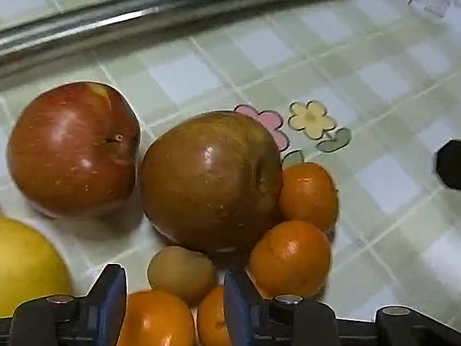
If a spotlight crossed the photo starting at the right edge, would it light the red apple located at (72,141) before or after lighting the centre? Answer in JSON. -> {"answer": "after"}
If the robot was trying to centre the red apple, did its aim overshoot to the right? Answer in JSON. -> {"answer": "yes"}
